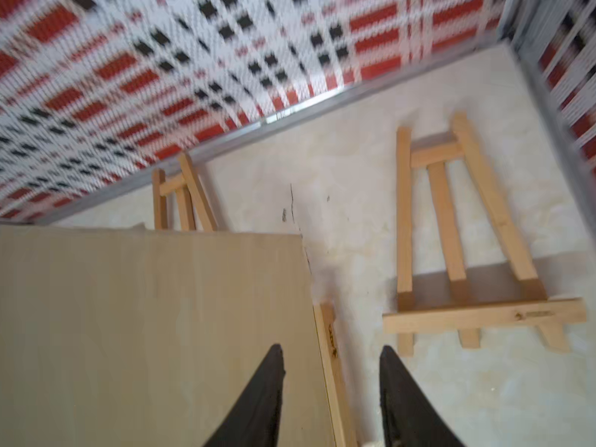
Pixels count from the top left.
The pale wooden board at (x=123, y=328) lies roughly eighteen centimetres from the fingertips.
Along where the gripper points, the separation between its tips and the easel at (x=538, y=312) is twelve centimetres.
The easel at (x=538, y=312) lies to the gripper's right.
